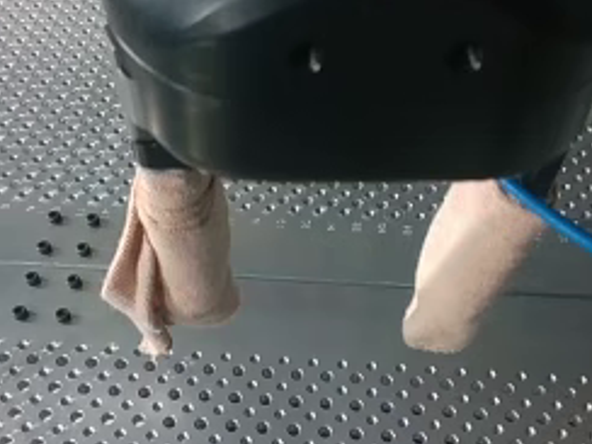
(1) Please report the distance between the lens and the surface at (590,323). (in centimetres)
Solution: 50.8
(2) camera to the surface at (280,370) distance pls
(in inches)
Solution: 19.3
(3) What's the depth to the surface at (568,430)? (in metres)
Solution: 0.463
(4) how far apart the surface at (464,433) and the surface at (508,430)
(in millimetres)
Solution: 28
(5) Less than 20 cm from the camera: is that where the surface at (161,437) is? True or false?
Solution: false
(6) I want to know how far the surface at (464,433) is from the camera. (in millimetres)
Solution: 462
